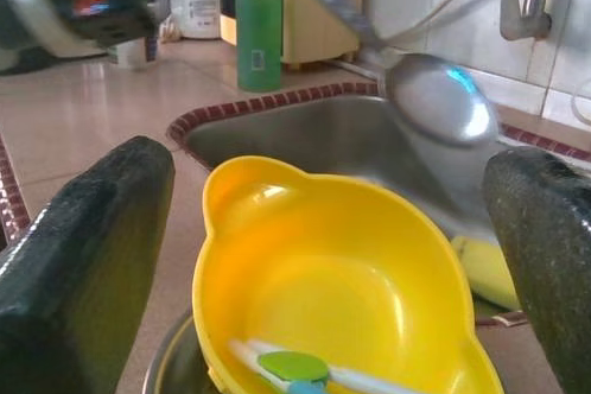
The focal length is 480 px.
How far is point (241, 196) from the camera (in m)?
0.227
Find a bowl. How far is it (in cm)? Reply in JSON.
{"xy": [324, 266], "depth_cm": 23.4}
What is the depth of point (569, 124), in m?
0.567
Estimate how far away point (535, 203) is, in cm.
8.0
